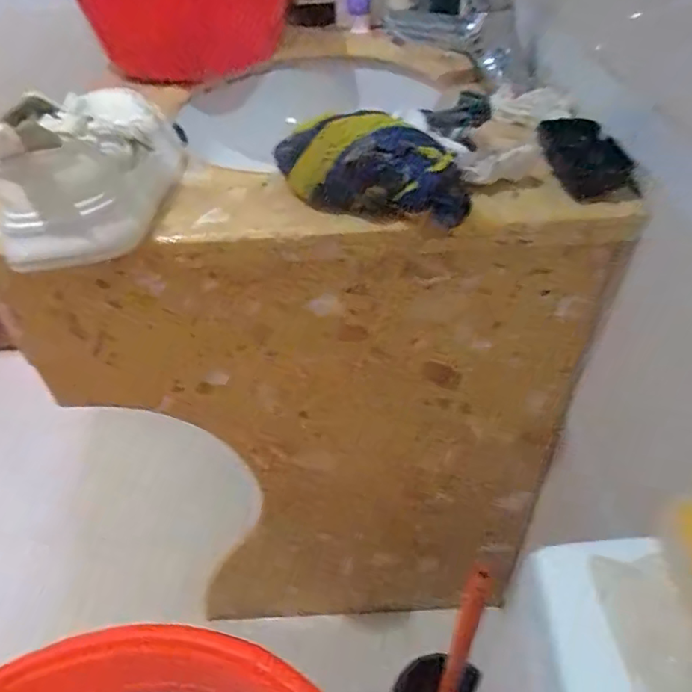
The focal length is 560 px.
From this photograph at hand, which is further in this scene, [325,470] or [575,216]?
[325,470]

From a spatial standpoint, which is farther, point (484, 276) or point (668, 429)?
point (668, 429)

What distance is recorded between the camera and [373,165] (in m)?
0.401

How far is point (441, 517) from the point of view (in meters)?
0.762

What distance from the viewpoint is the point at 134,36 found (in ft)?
2.298

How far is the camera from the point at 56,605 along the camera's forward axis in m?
0.832

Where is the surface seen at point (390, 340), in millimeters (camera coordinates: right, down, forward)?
(44, -6, 549)

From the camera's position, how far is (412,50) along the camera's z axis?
73.1 cm

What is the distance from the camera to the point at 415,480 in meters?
0.698

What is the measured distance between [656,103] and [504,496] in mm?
611

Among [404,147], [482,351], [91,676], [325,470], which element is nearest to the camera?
[404,147]

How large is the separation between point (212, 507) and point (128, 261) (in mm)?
548

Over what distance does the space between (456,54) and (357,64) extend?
0.639 ft

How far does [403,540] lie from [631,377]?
40.7 centimetres

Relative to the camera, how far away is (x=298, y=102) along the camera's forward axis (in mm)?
809

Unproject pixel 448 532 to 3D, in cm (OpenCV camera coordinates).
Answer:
(14.4, 26.1, 78.3)

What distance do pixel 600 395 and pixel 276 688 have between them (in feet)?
1.378

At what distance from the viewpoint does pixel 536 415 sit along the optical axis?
2.073 ft

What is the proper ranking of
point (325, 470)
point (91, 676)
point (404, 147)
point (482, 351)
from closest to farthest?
point (404, 147) → point (91, 676) → point (482, 351) → point (325, 470)

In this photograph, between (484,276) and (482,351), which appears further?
(482,351)

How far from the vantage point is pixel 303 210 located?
0.459 meters

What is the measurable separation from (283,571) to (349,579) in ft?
0.344

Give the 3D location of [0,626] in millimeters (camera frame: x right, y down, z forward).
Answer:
(-496, 403, 802)
